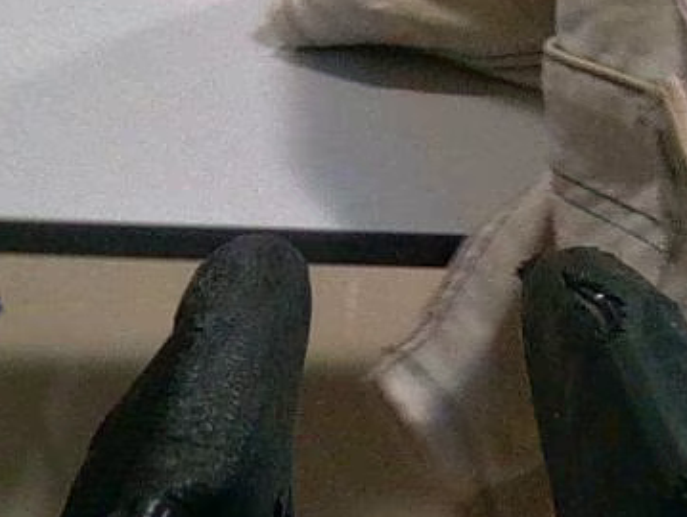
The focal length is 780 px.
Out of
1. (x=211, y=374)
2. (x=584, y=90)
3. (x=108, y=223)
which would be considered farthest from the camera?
(x=108, y=223)

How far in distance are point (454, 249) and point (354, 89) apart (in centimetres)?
10.3

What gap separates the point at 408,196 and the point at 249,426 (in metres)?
0.239

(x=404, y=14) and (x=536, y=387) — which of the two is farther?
(x=404, y=14)

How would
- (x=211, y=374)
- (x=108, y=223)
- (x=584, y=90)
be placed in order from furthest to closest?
(x=108, y=223) → (x=584, y=90) → (x=211, y=374)

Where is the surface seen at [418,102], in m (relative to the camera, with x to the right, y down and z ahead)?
(0.033, -0.069, 0.338)

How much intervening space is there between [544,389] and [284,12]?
0.314 m

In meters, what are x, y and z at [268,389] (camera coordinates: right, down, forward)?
(-0.007, 0.011, 0.069)

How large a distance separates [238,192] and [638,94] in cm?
16.3

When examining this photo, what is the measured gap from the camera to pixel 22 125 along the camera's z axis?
309 millimetres

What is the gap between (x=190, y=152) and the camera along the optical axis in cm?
30.7

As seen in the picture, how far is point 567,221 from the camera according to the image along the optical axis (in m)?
0.198

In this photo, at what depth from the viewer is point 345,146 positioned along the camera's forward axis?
1.041ft

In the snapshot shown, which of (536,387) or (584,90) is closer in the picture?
(536,387)

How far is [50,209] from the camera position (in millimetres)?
276

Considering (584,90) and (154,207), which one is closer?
(584,90)

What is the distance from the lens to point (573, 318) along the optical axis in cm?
7.9

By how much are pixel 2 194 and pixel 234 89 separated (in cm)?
11.0

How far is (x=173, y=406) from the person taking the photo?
0.064 metres

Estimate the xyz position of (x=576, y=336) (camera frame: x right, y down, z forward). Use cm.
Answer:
(2.3, 0.8, 7.8)

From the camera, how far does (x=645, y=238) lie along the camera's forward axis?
0.572 ft

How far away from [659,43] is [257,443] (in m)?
0.146

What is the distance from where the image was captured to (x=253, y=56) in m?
0.357
